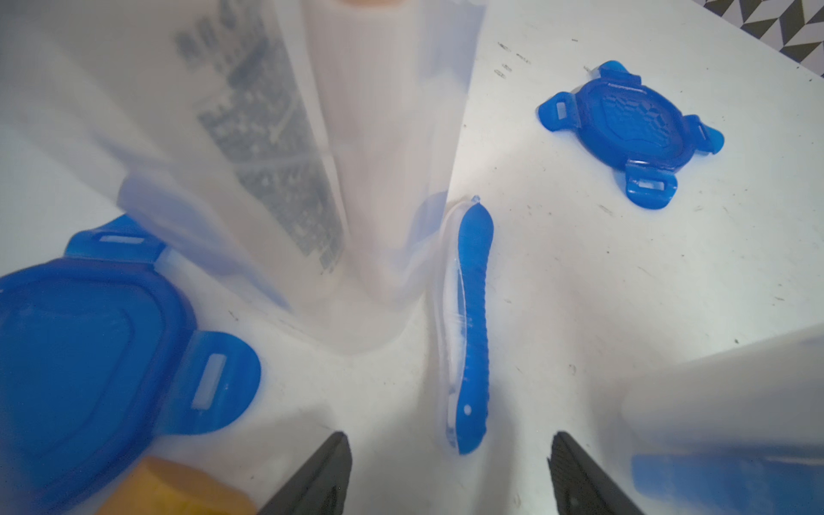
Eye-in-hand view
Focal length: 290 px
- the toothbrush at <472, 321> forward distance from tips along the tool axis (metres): 0.039
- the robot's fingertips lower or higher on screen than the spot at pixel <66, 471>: higher
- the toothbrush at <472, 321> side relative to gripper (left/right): right
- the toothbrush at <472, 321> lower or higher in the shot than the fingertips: higher
